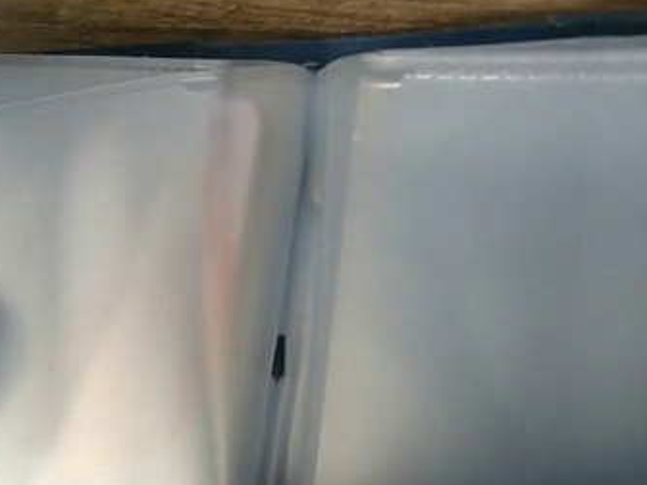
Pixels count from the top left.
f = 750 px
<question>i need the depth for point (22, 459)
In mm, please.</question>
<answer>99</answer>
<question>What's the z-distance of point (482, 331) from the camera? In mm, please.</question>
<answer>81</answer>
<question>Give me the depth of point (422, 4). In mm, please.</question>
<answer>94</answer>
